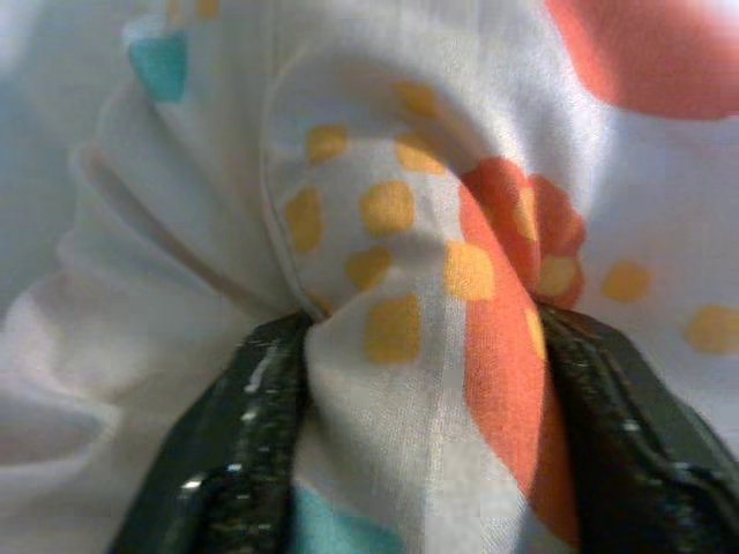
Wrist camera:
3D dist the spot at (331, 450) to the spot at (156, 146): 7.7 centimetres
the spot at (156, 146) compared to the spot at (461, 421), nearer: The spot at (461, 421)
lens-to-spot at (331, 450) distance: 7.2 centimetres
